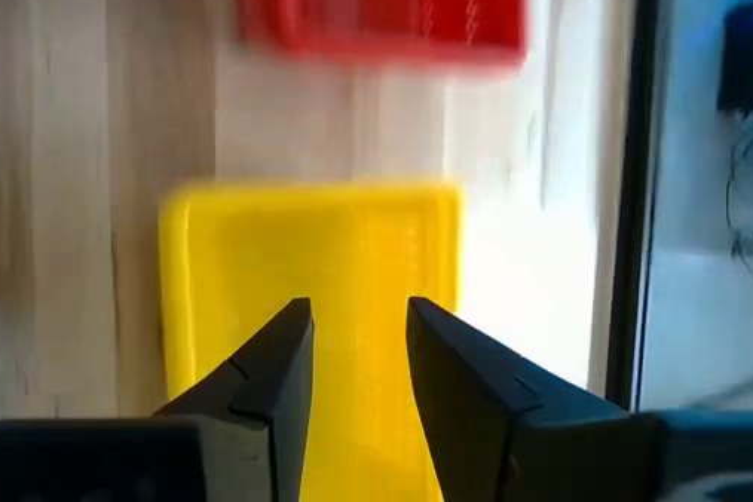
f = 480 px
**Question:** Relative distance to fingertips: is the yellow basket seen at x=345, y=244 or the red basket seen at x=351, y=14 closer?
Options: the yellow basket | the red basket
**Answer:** the yellow basket

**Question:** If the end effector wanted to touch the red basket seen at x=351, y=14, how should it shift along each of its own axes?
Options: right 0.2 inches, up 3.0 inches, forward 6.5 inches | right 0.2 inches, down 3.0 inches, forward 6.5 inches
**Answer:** right 0.2 inches, up 3.0 inches, forward 6.5 inches

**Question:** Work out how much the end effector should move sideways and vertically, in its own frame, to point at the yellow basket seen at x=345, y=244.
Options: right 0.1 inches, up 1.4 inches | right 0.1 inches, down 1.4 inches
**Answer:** right 0.1 inches, down 1.4 inches

